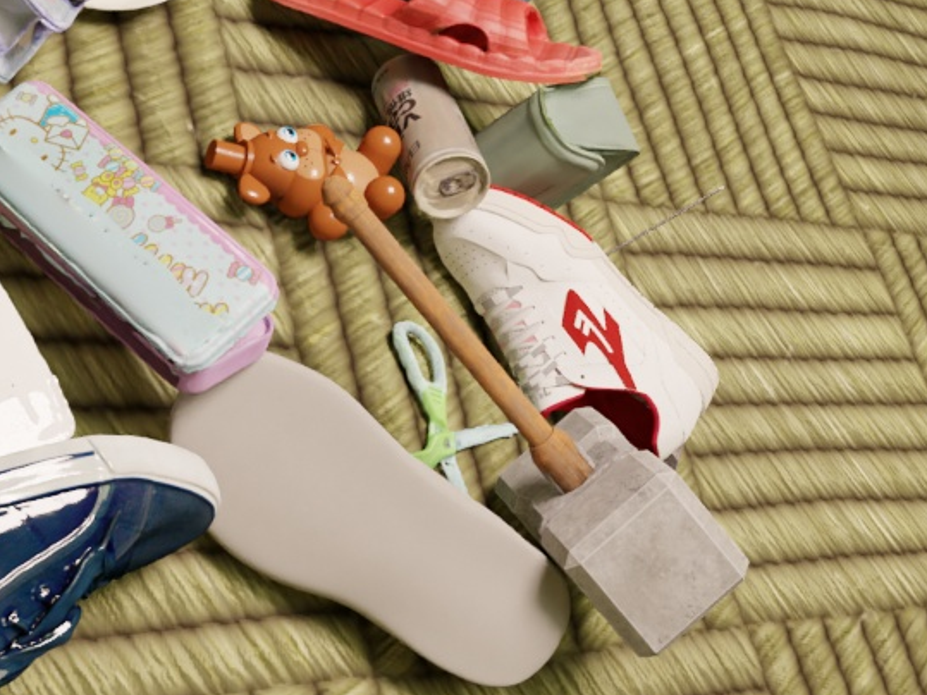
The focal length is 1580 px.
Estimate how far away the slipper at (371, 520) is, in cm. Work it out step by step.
Edges: (181, 396), (528, 679)
Actual size across the view ≈ 26.1 cm
Size in pixels = √((528 - 181)² + (679 - 396)²) = 448 px
Depth = focal length × actual size / size in pixels = 1580 × 26.1 / 448 = 92.0 cm
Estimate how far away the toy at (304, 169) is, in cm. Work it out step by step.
Edges: (201, 158), (396, 163)
Actual size across the view ≈ 12.8 cm
Size in pixels = √((396 - 201)² + (163 - 158)²) = 195 px
Depth = focal length × actual size / size in pixels = 1580 × 12.8 / 195 = 103.7 cm
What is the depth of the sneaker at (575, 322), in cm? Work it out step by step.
Edges: (444, 221), (677, 454)
Actual size across the view ≈ 22.6 cm
Size in pixels = √((677 - 444)² + (454 - 221)²) = 330 px
Depth = focal length × actual size / size in pixels = 1580 × 22.6 / 330 = 108.2 cm
